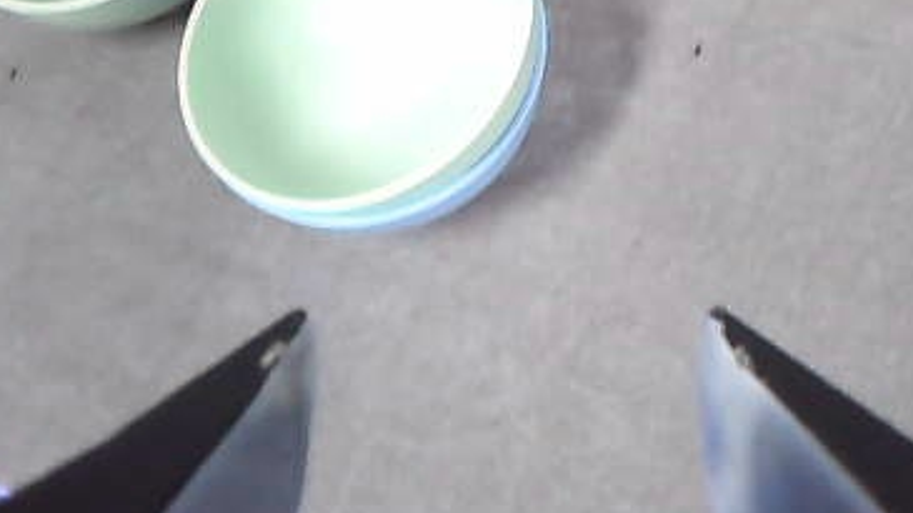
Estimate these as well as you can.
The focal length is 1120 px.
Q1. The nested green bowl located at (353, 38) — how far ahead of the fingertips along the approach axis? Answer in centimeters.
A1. 31.9 centimeters

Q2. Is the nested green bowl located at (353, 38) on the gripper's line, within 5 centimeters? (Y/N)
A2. N

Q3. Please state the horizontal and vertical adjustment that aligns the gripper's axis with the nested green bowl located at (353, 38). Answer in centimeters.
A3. left 6.2 centimeters and down 6.0 centimeters

